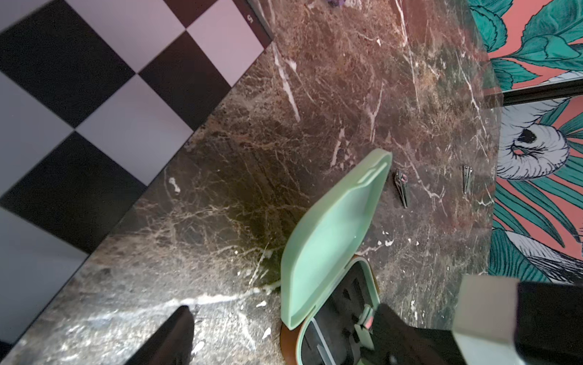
Seen from the camera, pixel column 132, row 57 lies at a depth of 9.8 centimeters.
In the comparison between pixel column 96, row 356 and pixel column 349, row 64, the closer to the camera is pixel column 96, row 356.
Pixel column 216, row 353 appears at a camera distance of 15.8 centimeters.
